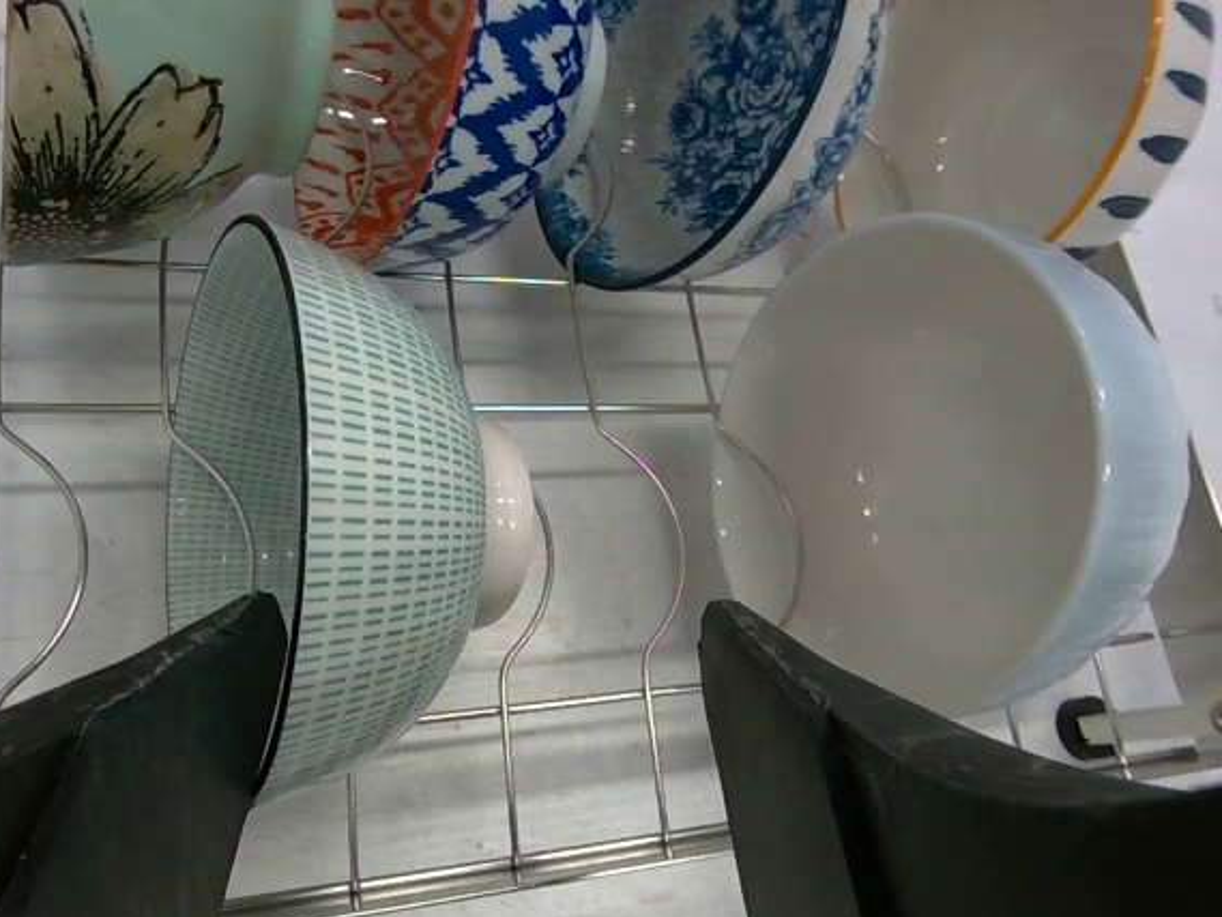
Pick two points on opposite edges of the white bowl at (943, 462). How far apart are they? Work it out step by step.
Real size: about 11.3 cm
Opposite edges: (738, 352), (1164, 566)
Size in pixels = sqrt((1164 - 738)^2 + (566 - 352)^2) = 477 px
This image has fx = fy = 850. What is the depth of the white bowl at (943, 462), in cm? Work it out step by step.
Depth = focal length * real size / size in pixels = 850 * 11.3 / 477 = 20.1 cm
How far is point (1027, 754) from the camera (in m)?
0.080
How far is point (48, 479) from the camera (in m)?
0.241
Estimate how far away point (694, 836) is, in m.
0.259
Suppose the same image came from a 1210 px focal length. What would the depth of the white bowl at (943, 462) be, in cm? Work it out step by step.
Depth = focal length * real size / size in pixels = 1210 * 11.3 / 477 = 28.7 cm
